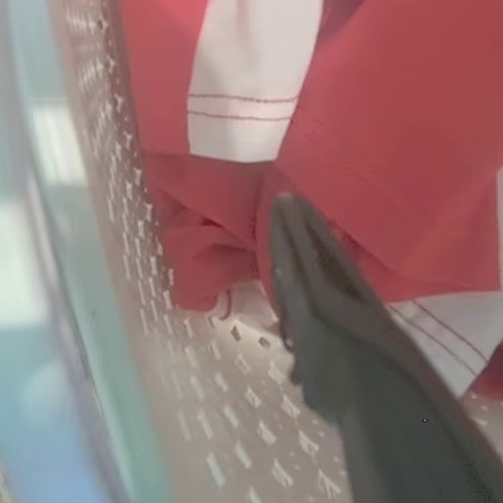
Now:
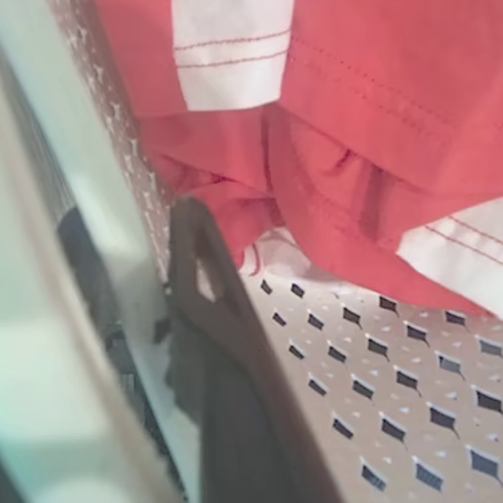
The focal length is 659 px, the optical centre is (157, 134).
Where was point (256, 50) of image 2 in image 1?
moved
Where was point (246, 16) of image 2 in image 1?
moved
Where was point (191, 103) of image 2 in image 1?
moved
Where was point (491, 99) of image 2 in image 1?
moved
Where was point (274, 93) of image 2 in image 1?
moved
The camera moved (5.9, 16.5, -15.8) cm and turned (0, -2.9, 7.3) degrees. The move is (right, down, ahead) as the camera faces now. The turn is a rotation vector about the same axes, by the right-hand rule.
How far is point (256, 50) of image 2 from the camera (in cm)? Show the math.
Same point in image 1: it moved, so can't triangulate
Estimated depth ≈ 15.5 cm
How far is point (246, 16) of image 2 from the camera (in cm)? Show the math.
Same point in image 1: it moved, so can't triangulate
Estimated depth ≈ 15.3 cm
